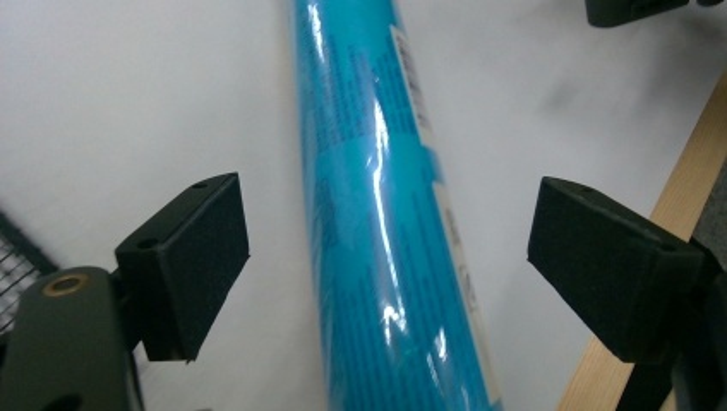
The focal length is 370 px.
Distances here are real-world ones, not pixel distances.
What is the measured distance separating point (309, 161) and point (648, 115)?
0.212 meters

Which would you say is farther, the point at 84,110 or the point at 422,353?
the point at 84,110

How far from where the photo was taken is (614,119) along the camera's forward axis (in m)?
0.219

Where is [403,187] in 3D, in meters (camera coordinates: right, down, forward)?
(0.014, -0.006, 0.128)

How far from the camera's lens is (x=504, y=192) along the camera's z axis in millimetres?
193

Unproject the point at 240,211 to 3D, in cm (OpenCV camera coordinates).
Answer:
(-3.3, 0.2, 10.0)

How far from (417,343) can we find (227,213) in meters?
0.066

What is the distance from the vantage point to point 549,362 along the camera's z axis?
0.545 feet

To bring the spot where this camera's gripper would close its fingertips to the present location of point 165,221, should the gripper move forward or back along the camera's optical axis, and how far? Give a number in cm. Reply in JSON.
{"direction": "back", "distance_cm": 3.3}

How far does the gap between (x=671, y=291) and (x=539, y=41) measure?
215 millimetres

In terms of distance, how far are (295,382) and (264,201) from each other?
83 millimetres

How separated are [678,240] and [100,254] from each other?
7.92 inches

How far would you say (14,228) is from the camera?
16.5cm

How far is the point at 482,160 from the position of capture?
0.199 meters

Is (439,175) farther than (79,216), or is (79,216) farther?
(79,216)

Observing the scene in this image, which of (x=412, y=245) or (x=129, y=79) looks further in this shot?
(x=129, y=79)

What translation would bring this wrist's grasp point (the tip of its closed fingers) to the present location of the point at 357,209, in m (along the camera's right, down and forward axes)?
(-0.007, 0.006, 0.019)

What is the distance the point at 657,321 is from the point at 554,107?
0.178 m

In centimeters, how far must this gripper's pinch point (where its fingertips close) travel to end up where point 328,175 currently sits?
3.4

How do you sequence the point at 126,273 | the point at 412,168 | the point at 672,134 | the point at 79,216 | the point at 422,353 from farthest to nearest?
the point at 672,134 > the point at 79,216 > the point at 412,168 > the point at 422,353 > the point at 126,273

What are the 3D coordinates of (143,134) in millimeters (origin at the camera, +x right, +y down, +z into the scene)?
(-112, -36, 188)

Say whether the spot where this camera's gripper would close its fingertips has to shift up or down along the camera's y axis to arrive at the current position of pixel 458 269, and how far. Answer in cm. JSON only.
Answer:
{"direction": "down", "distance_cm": 2.6}

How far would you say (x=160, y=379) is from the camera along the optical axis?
153 mm

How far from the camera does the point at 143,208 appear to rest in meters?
0.174

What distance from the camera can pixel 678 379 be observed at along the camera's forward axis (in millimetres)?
65

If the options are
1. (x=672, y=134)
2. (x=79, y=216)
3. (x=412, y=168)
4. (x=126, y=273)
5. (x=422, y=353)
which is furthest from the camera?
(x=672, y=134)

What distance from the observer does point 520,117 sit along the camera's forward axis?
21.3 centimetres
